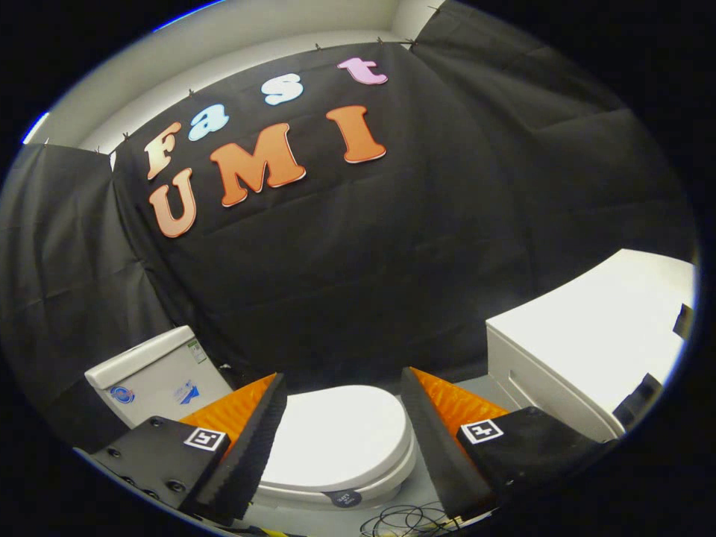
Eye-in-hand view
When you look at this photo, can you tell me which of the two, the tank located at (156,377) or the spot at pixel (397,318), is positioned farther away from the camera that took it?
The spot at pixel (397,318).
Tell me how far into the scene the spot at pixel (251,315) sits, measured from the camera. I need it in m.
1.15 m.
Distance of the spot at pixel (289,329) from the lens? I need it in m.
1.16 m.
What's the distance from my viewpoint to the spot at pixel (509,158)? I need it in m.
0.89 m.
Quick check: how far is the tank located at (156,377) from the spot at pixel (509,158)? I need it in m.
1.63 m.
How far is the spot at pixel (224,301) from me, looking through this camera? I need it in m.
1.13 m.
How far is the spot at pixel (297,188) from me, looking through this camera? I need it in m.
1.00 m.
